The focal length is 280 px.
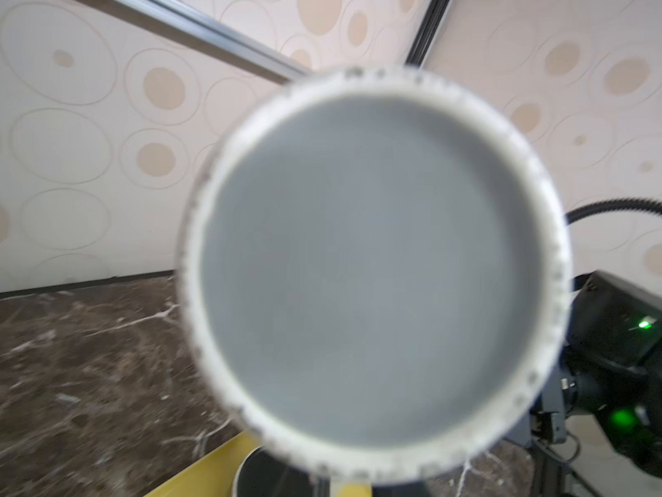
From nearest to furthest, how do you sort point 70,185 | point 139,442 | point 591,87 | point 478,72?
point 139,442 < point 70,185 < point 591,87 < point 478,72

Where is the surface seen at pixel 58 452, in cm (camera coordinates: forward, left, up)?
(32.6, 29.8, -21.0)

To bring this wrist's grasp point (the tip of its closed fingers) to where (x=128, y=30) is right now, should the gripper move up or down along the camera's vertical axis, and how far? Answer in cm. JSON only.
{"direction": "up", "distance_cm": 32.6}

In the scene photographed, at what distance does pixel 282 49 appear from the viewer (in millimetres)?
523

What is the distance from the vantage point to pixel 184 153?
1.734 feet

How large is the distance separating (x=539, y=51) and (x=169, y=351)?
87.6 cm

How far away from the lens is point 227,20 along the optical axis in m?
0.449

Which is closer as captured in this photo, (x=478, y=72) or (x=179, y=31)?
(x=179, y=31)

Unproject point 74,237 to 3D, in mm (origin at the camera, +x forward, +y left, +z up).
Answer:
(495, 427, 17)

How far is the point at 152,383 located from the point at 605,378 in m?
0.524

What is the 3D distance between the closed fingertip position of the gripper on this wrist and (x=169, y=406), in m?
0.411

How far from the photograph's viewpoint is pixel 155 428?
0.375 metres

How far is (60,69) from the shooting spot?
1.253 feet

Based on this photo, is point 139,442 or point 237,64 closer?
point 139,442

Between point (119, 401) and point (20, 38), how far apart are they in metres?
0.426

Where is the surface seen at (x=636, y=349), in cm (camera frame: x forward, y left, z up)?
(18.4, -22.0, -6.8)

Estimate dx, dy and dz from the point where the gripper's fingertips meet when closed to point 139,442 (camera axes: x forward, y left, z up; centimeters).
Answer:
(26.3, 23.9, -17.1)

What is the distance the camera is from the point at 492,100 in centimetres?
61.4

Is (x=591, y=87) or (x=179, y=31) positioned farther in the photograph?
(x=591, y=87)

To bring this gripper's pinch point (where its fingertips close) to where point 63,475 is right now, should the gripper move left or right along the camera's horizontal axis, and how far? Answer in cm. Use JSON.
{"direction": "left", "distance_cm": 28.7}

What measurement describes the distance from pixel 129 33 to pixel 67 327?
0.401 m

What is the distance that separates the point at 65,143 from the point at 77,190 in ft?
0.231

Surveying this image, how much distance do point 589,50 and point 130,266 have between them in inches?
38.04

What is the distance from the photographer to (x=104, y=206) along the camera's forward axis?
49.8 centimetres

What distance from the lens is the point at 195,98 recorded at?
0.489 m

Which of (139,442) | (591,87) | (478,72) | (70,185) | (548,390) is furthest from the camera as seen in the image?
(478,72)

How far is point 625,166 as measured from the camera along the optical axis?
475 millimetres
